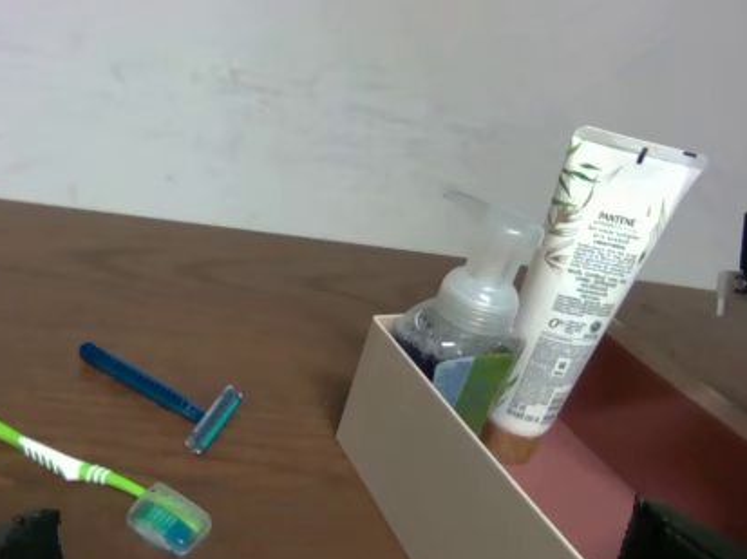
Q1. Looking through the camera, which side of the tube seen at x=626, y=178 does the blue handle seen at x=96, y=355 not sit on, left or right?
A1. right

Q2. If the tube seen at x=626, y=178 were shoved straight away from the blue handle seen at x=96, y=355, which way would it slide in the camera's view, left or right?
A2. right

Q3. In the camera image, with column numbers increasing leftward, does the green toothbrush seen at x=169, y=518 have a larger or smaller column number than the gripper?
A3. larger

